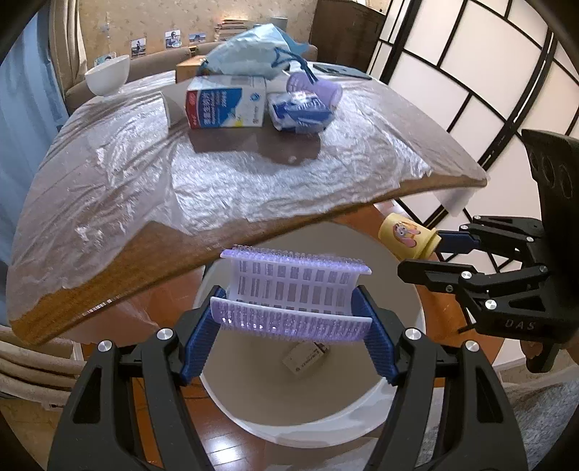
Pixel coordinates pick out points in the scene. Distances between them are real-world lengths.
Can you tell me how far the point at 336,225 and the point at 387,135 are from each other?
0.450ft

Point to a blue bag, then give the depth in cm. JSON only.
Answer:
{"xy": [249, 51], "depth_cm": 14.8}

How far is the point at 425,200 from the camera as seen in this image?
111.0cm

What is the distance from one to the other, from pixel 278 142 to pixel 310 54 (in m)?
1.749

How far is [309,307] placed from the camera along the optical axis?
0.321 feet

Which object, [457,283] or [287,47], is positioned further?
[287,47]

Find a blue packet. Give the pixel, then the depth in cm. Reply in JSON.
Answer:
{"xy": [300, 114], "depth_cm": 18.1}

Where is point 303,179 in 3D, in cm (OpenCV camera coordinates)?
(1.3, -4.5, 17.3)

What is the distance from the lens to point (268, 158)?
0.180 m

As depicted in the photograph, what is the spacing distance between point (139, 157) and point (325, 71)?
408mm

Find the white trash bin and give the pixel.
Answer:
(326, 420)

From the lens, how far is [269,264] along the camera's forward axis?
0.091m

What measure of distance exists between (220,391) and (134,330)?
0.473 metres

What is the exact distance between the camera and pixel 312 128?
0.188m

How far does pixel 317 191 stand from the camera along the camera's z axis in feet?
0.553

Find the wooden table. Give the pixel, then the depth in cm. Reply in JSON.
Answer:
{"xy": [119, 275], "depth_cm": 10.8}

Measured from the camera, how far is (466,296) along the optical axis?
9.2cm

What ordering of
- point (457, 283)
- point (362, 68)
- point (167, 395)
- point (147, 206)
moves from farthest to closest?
point (362, 68), point (147, 206), point (457, 283), point (167, 395)

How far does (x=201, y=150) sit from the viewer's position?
6.88 inches

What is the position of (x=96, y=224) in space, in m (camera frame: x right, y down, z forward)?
(-0.141, -0.009, 0.121)

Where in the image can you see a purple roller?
(315,89)

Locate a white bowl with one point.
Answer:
(108, 74)

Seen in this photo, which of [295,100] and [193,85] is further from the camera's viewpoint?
[295,100]
